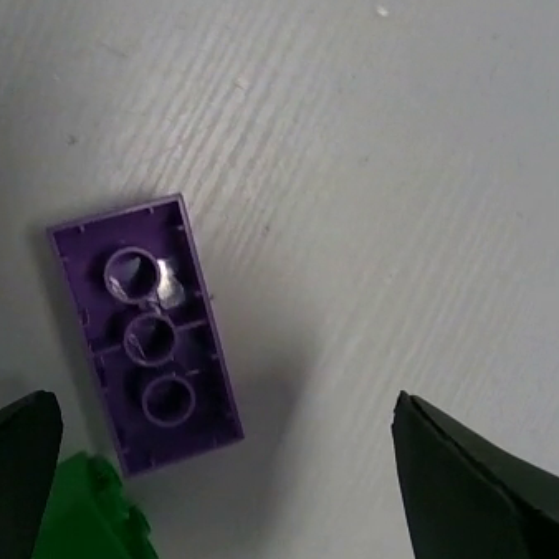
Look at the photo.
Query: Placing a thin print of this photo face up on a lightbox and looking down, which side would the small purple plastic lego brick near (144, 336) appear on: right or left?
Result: Left.
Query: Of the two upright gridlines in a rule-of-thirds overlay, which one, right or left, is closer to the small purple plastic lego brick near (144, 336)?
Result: Left.
